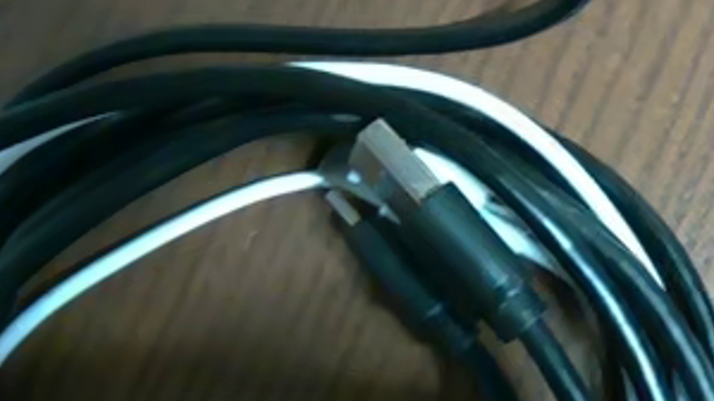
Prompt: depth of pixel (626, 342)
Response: 10.6 cm.

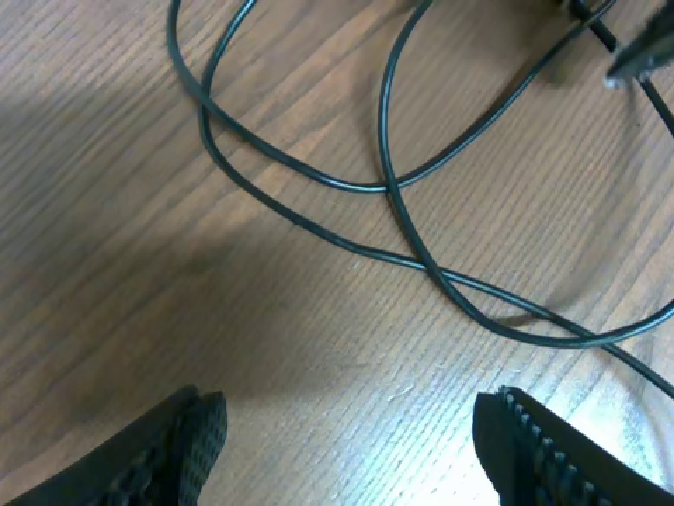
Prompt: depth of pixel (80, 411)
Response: 20.4 cm.

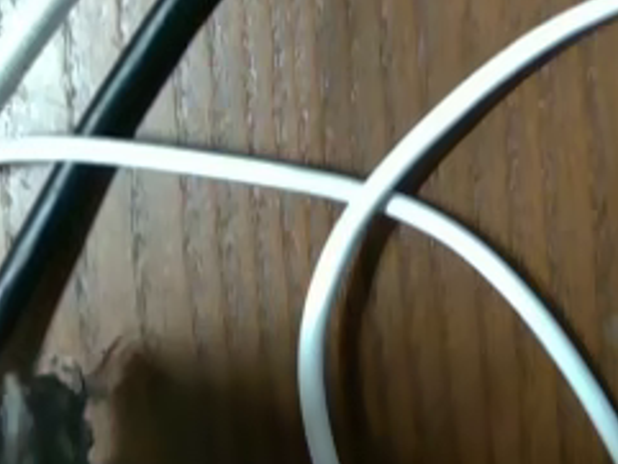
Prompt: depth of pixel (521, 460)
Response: 10.5 cm.

